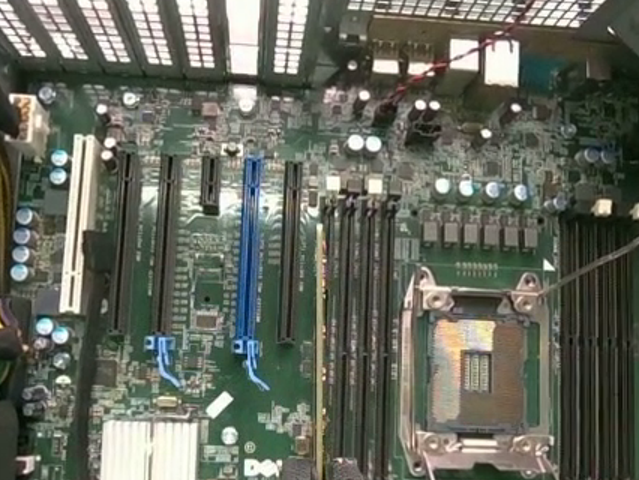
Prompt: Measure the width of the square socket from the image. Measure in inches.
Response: Looks like 1.9 inches.

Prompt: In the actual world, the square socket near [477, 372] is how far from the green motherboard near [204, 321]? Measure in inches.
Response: Straight line: 5.4 inches.

